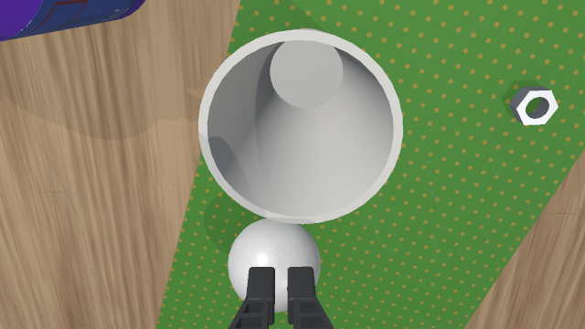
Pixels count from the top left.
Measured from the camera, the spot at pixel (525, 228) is 26.9 centimetres away.
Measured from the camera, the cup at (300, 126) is 21.8 centimetres away.
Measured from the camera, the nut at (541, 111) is 23.3 centimetres away.
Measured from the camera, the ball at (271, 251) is 23.1 centimetres away.
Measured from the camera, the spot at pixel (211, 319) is 31.5 centimetres away.
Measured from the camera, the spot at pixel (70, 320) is 32.4 centimetres away.
